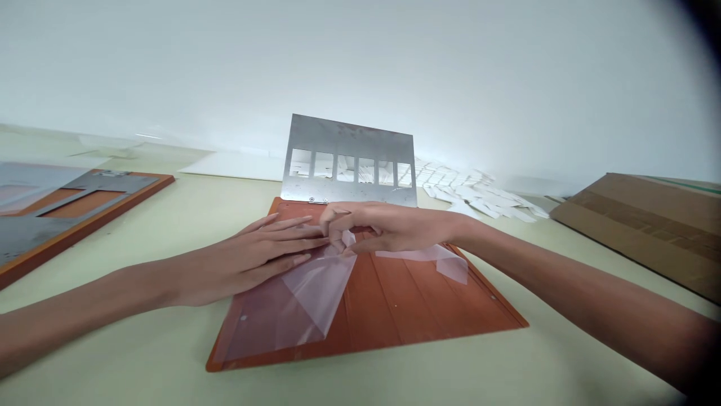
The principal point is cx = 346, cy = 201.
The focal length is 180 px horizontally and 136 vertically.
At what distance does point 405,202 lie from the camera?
383mm

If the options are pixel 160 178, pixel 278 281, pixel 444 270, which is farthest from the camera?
pixel 160 178

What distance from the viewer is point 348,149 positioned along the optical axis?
1.245 ft

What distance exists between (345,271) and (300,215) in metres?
0.145

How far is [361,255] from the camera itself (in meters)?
0.245

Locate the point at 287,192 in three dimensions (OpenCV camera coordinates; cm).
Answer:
(-10.9, -2.3, 32.6)

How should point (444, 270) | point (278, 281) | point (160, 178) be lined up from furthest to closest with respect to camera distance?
point (160, 178)
point (444, 270)
point (278, 281)

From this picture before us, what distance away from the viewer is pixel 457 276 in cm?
24.0

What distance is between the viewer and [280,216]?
11.20 inches

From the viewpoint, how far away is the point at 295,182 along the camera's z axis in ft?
1.103

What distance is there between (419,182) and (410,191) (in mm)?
195

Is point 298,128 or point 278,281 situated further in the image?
point 298,128

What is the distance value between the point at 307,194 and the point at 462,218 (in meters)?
0.250

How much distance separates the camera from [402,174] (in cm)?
53.6

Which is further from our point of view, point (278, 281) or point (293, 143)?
point (293, 143)

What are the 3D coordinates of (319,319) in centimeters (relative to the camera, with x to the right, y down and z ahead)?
(-2.4, 14.0, 16.0)

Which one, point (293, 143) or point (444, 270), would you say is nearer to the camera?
point (444, 270)

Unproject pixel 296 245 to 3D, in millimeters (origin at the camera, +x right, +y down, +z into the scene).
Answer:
(-58, 66, 207)

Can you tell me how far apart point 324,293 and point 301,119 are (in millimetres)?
408

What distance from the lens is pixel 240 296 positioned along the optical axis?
0.544ft

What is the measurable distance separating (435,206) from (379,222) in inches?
14.02

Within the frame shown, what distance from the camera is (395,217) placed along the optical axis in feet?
0.568

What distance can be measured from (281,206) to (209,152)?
1.280 feet
